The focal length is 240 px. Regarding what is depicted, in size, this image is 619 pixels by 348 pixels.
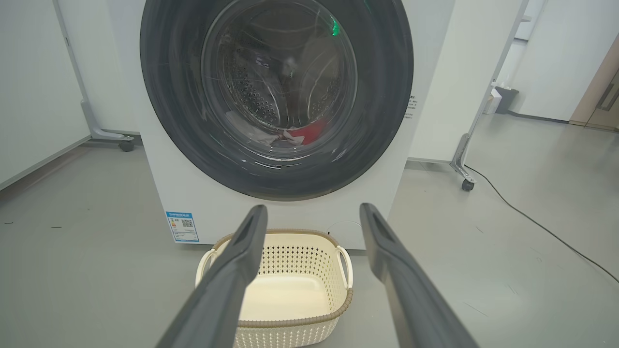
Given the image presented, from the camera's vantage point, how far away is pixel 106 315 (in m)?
0.443

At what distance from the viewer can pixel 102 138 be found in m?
0.970

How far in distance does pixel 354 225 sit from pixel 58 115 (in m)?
1.106

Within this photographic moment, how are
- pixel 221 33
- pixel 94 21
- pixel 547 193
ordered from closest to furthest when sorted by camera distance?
pixel 221 33
pixel 94 21
pixel 547 193

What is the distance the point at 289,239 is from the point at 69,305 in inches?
17.85

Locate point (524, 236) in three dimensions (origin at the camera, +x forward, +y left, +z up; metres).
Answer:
(0.818, -0.763, -0.184)

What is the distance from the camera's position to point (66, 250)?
1.737ft

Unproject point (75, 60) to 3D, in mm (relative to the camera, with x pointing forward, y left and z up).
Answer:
(836, 881, 465)

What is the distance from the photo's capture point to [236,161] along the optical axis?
1.459ft

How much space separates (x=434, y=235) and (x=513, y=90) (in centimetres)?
247.4

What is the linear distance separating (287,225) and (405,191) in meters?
0.616

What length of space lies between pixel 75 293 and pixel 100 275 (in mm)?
52

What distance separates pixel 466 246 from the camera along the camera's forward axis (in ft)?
2.465

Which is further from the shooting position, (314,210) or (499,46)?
(499,46)

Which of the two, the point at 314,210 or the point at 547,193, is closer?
the point at 314,210

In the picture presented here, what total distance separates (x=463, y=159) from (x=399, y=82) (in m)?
0.919

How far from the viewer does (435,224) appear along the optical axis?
0.828 meters

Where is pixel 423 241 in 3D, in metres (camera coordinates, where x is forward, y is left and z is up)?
(0.752, -0.362, -0.183)

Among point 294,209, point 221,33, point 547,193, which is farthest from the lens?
point 547,193

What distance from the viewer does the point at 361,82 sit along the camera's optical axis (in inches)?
14.98

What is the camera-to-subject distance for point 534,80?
7.296 ft

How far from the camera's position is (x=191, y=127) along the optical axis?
15.92 inches
